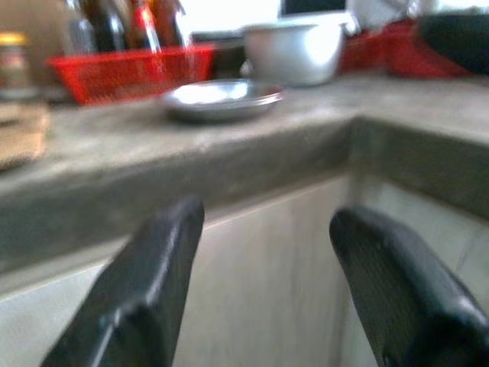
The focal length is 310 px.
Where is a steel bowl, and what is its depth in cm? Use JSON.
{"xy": [215, 95], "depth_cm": 52.6}
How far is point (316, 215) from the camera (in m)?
0.46
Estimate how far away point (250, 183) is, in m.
0.38
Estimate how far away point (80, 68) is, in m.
0.53
